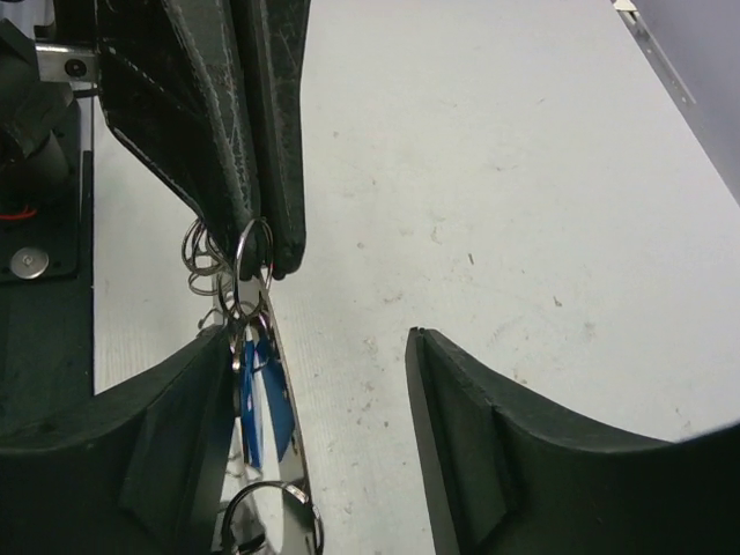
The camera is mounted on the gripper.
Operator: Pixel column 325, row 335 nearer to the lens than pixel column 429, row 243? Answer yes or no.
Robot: yes
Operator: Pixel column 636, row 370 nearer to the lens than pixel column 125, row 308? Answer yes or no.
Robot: no
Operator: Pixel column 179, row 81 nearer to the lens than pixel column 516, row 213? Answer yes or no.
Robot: yes
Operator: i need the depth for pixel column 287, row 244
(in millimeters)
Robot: 115 mm
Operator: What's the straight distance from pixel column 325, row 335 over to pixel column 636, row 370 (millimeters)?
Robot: 294 mm
